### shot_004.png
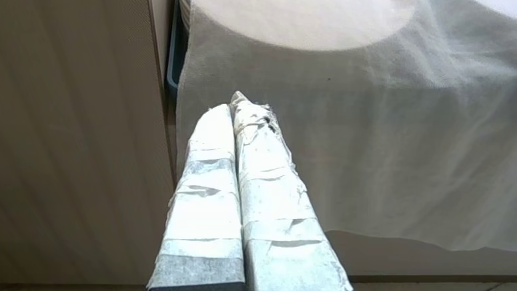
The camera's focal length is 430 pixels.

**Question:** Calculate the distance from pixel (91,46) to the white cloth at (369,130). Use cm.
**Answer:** 25.7cm

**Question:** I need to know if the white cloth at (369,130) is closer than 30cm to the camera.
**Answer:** no

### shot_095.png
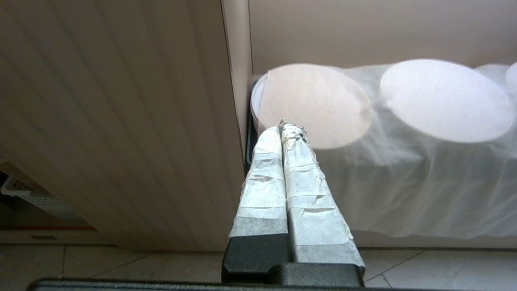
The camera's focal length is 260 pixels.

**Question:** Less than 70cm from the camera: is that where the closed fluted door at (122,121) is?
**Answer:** yes

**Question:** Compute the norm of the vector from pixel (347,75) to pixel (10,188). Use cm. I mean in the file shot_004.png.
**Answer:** 36.8cm

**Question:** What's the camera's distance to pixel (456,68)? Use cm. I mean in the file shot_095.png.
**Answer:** 56.9cm

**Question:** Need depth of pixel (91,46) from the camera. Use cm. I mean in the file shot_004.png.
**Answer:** 30.5cm

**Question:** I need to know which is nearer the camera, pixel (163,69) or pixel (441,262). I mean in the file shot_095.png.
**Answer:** pixel (163,69)

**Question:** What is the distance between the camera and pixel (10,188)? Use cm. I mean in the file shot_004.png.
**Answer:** 44.1cm

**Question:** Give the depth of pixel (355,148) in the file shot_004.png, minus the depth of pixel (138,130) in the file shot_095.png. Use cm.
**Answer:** 5.7cm

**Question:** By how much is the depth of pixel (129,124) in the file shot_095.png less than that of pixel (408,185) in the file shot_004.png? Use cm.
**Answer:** 12.5cm

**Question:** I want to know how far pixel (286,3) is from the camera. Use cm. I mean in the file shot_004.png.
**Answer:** 39.5cm

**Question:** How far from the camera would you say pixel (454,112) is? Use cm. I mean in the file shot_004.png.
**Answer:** 41.0cm

